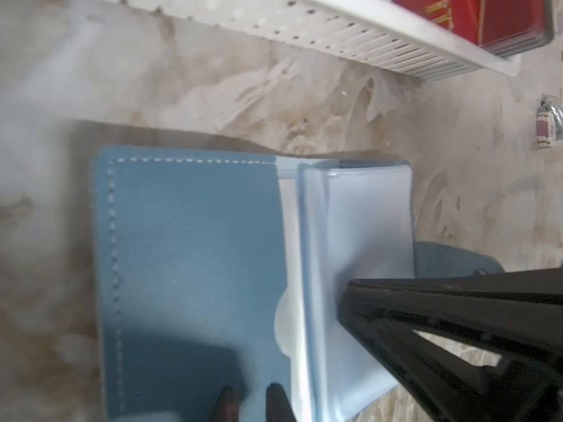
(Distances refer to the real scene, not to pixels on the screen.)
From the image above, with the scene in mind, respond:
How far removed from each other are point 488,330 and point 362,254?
5.3 cm

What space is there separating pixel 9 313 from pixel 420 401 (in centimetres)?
13.3

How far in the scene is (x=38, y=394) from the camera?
7.1cm

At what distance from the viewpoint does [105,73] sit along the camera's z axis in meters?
0.083

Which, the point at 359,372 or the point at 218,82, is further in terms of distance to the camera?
the point at 359,372

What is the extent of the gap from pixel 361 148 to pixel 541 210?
0.364 metres

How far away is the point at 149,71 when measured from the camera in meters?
0.092

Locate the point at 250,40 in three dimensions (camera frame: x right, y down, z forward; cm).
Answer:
(-1.1, -5.6, 11.8)

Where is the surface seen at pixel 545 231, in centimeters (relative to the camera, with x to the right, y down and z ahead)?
(31.3, 2.3, 42.8)

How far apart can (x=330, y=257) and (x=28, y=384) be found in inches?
4.02

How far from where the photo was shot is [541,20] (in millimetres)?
156

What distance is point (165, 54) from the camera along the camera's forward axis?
0.095 meters

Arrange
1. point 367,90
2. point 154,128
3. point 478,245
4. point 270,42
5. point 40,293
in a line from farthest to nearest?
point 478,245 > point 367,90 > point 270,42 > point 154,128 > point 40,293

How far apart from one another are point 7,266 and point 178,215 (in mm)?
39

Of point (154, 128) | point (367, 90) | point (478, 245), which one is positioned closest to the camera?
point (154, 128)

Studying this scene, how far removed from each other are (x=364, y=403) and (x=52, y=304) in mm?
129

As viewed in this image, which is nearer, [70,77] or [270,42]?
[70,77]

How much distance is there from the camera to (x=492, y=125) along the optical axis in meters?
0.300

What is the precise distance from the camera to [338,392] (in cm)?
13.5

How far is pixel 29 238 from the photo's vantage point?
0.071m

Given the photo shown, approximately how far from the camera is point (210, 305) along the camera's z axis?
0.090 m

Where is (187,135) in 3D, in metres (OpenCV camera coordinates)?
(-0.029, -0.021, 0.099)

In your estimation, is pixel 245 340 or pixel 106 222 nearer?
pixel 106 222
